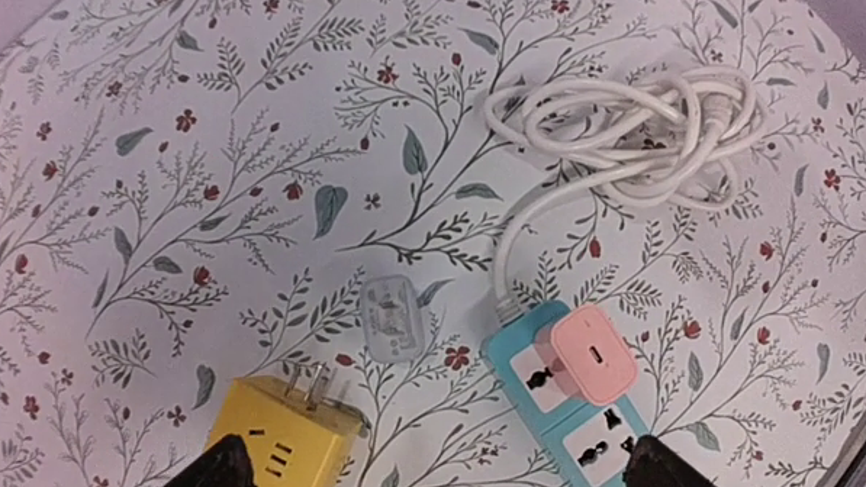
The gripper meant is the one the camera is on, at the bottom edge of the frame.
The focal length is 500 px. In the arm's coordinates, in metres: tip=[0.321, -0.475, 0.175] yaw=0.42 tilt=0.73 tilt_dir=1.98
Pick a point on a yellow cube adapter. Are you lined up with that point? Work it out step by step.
Yellow cube adapter: pixel (283, 448)
Where the gripper would land if lowered vertically: (435, 405)
Error right in the image ≈ -0.067 m
Error up in the image ≈ -0.018 m
Image right, in the arm's axes = (cos(yaw), sin(yaw)) = (cos(0.42), sin(0.42)) = (0.913, 0.408)
Image up, in the arm's axes = (-sin(yaw), cos(yaw)) = (-0.408, 0.913)
Move = error right × image right + error up × image up = -0.067 × (0.913, 0.408) + (-0.018) × (-0.408, 0.913) = (-0.054, -0.044) m
Target = tip + move = (0.321, -0.475) + (-0.054, -0.044) = (0.267, -0.519) m
Length of the move = √((-0.054)² + (-0.044)²) = 0.070 m
Lined up (within 0.02 m)? 0.070 ≥ 0.02, so no
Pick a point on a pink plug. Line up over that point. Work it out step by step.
Pink plug: pixel (591, 357)
Where the gripper would land if lowered vertically: (435, 405)
Error right in the image ≈ 0.065 m
Error up in the image ≈ 0.025 m
Image right, in the arm's axes = (cos(yaw), sin(yaw)) = (cos(0.42), sin(0.42)) = (0.913, 0.408)
Image up, in the arm's axes = (-sin(yaw), cos(yaw)) = (-0.408, 0.913)
Move = error right × image right + error up × image up = 0.065 × (0.913, 0.408) + 0.025 × (-0.408, 0.913) = (0.049, 0.049) m
Target = tip + move = (0.321, -0.475) + (0.049, 0.049) = (0.370, -0.426) m
Length of the move = √(0.049² + 0.049²) = 0.069 m
Lined up already (within 0.02 m)? 0.069 ≥ 0.02, so no
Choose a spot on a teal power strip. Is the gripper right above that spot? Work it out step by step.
Teal power strip: pixel (595, 454)
Where the gripper would land if lowered vertically: (435, 405)
Error right in the image ≈ 0.081 m
Error up in the image ≈ -0.026 m
Image right, in the arm's axes = (cos(yaw), sin(yaw)) = (cos(0.42), sin(0.42)) = (0.913, 0.408)
Image up, in the arm's axes = (-sin(yaw), cos(yaw)) = (-0.408, 0.913)
Move = error right × image right + error up × image up = 0.081 × (0.913, 0.408) + (-0.026) × (-0.408, 0.913) = (0.085, 0.009) m
Target = tip + move = (0.321, -0.475) + (0.085, 0.009) = (0.406, -0.466) m
Length of the move = √(0.085² + 0.009²) = 0.085 m
Lined up (within 0.02 m)? 0.085 ≥ 0.02, so no
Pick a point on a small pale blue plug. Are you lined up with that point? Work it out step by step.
Small pale blue plug: pixel (386, 313)
Where the gripper would land if lowered vertically: (435, 405)
Error right in the image ≈ -0.023 m
Error up in the image ≈ 0.046 m
Image right, in the arm's axes = (cos(yaw), sin(yaw)) = (cos(0.42), sin(0.42)) = (0.913, 0.408)
Image up, in the arm's axes = (-sin(yaw), cos(yaw)) = (-0.408, 0.913)
Move = error right × image right + error up × image up = -0.023 × (0.913, 0.408) + 0.046 × (-0.408, 0.913) = (-0.040, 0.033) m
Target = tip + move = (0.321, -0.475) + (-0.040, 0.033) = (0.281, -0.442) m
Length of the move = √((-0.040)² + 0.033²) = 0.052 m
Lined up (within 0.02 m)? 0.052 ≥ 0.02, so no
